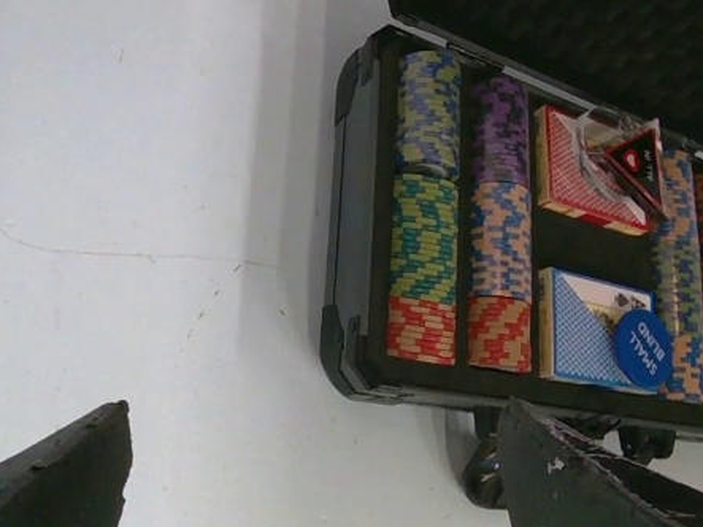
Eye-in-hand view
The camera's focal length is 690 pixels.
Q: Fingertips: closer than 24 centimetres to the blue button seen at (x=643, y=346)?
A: No
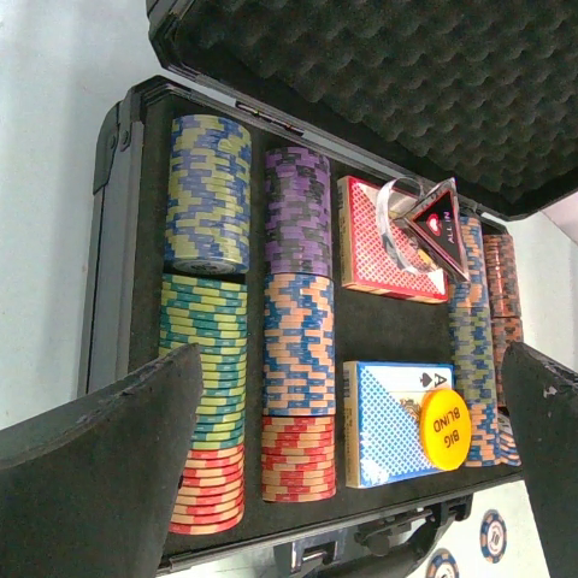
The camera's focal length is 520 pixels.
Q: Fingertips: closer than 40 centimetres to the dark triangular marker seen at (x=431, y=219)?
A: Yes
